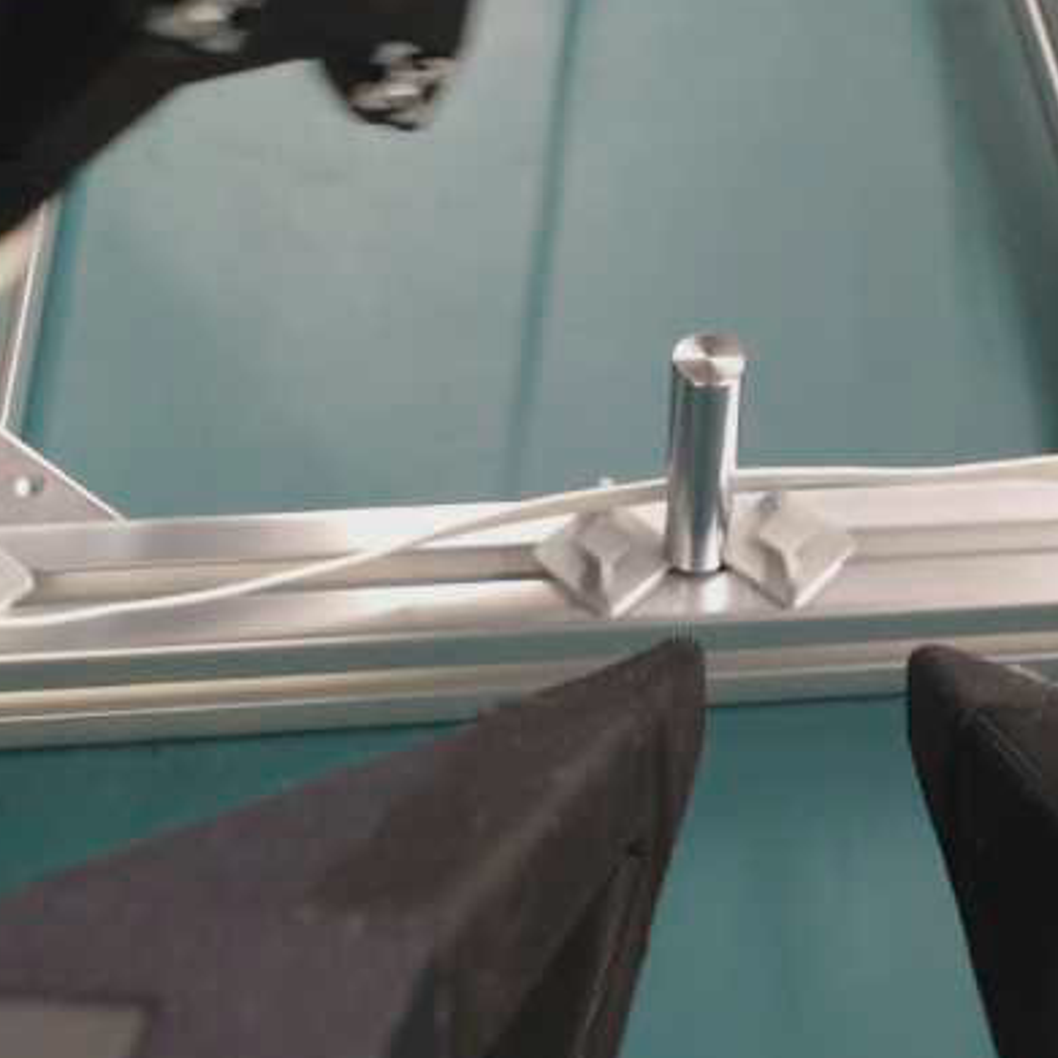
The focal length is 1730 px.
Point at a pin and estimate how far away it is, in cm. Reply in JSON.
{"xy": [701, 454], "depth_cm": 29.3}
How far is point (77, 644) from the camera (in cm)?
30.5
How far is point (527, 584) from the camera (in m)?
0.320
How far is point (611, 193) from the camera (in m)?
0.420
